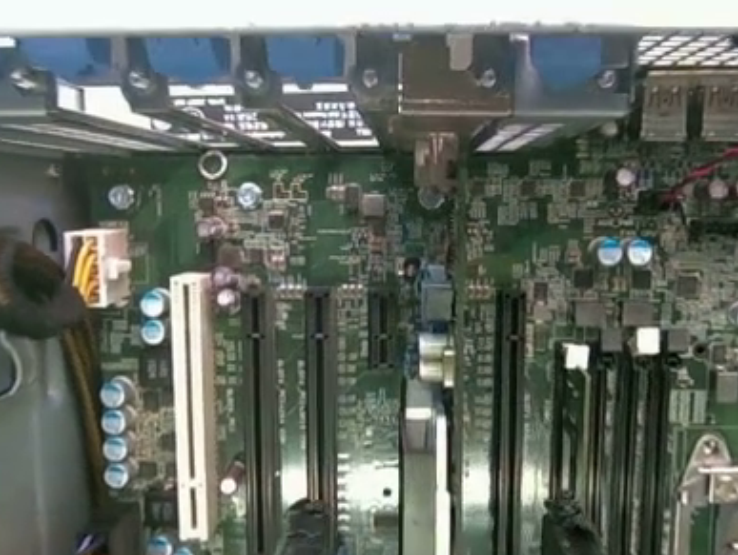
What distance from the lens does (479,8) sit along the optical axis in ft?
0.295

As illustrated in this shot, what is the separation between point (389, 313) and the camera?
9.55 inches

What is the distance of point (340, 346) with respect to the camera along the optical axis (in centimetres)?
24.7

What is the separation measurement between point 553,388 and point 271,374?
9.3cm

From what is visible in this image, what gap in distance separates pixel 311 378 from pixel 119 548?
0.081 m

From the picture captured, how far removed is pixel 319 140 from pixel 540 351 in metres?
0.099

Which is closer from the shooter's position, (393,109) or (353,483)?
(393,109)

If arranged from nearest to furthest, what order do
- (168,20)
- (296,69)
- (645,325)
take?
(168,20) → (296,69) → (645,325)

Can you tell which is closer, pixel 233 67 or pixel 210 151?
pixel 233 67

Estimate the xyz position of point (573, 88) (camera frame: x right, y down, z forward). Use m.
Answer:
(0.035, -0.033, 0.130)

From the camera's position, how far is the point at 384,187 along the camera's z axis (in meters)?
0.241

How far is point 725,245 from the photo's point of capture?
9.28 inches

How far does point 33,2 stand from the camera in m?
0.093

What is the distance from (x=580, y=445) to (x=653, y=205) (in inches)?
3.18

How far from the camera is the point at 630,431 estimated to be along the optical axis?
241mm

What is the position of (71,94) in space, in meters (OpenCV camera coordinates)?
(-0.054, -0.034, 0.140)

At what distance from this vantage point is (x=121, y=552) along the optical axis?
0.240 meters

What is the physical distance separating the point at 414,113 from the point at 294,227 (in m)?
0.117

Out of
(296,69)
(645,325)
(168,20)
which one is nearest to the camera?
(168,20)

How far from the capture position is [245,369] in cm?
24.7

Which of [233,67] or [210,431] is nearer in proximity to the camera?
[233,67]

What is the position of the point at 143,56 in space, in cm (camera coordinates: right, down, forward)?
(-3.9, -3.8, 13.1)

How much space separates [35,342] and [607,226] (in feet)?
0.580
